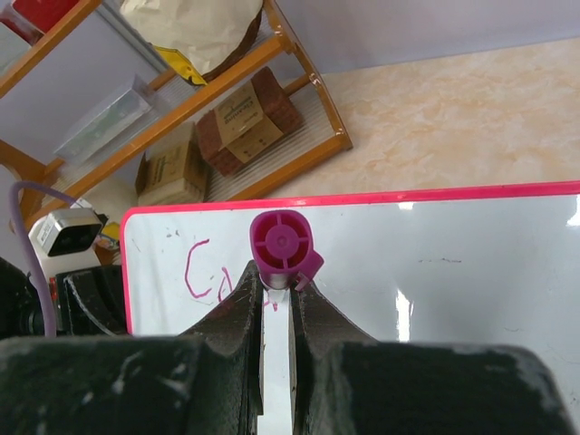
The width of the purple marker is 1.6 centimetres.
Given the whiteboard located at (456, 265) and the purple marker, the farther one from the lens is the whiteboard.
